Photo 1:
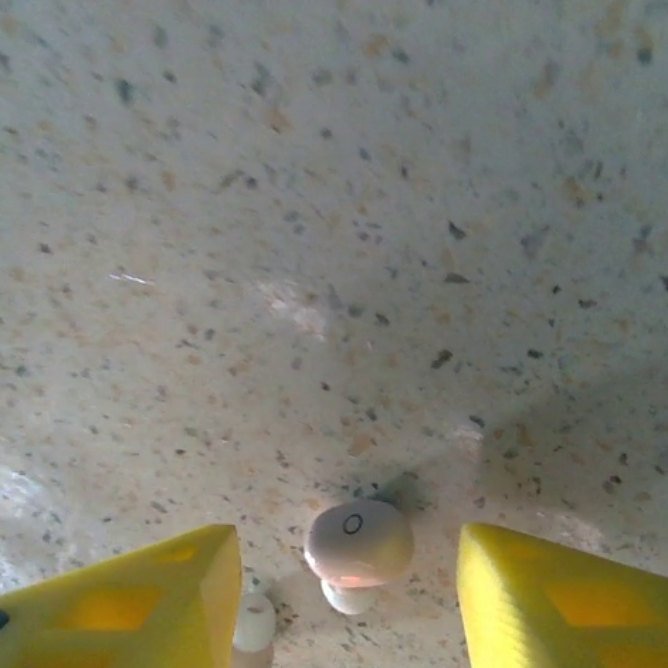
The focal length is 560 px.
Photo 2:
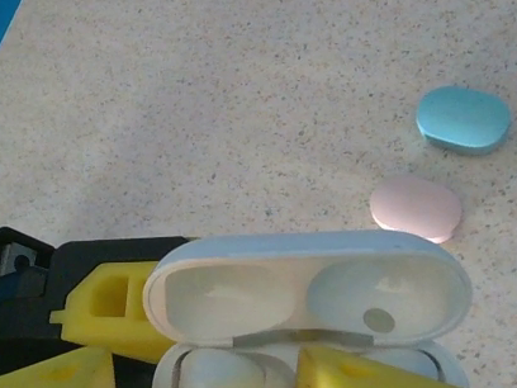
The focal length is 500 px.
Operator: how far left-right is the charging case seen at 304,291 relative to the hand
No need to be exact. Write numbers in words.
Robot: two centimetres right
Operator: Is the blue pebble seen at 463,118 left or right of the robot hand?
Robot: right
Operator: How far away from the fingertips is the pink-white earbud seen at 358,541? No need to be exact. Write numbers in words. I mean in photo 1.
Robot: one centimetre
